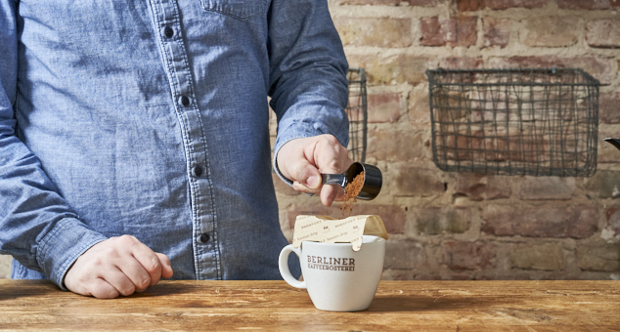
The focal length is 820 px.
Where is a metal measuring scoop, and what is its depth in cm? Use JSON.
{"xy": [352, 173], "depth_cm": 107.0}
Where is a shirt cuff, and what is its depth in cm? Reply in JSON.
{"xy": [65, 248], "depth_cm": 110.8}
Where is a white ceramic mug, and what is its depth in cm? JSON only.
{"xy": [337, 272], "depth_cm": 96.9}
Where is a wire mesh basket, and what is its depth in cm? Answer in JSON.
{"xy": [514, 120], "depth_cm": 174.6}
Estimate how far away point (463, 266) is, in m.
1.810
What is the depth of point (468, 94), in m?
1.771
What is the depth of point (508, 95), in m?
1.766
